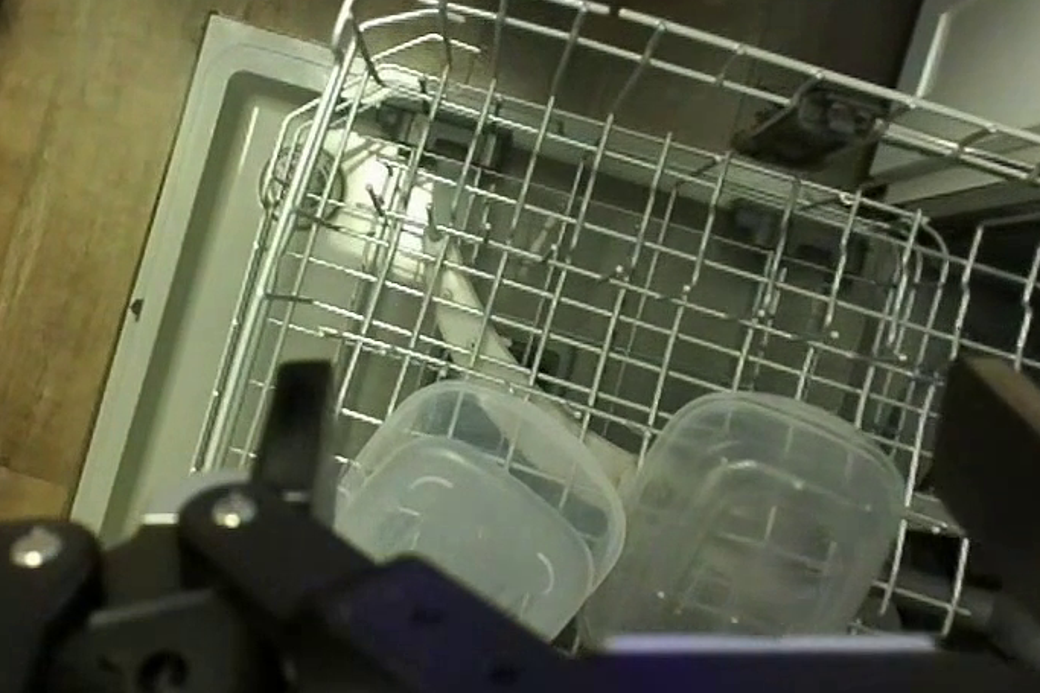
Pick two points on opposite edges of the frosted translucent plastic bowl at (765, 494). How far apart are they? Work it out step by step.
Actual size: about 15.4 cm
Edge pixels: (629, 517), (902, 510)
Size in the image = sqrt((902 - 629)^2 + (517 - 510)^2) = 273 px
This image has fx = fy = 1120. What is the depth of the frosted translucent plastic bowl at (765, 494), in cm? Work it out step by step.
Depth = focal length * actual size / size in the image = 1120 * 15.4 / 273 = 63.2 cm
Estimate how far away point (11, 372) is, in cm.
129.1
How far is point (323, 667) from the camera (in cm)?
9.3
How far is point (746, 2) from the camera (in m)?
1.285
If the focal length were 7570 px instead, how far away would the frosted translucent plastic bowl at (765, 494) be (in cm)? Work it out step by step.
Depth = focal length * actual size / size in the image = 7570 * 15.4 / 273 = 427.0 cm
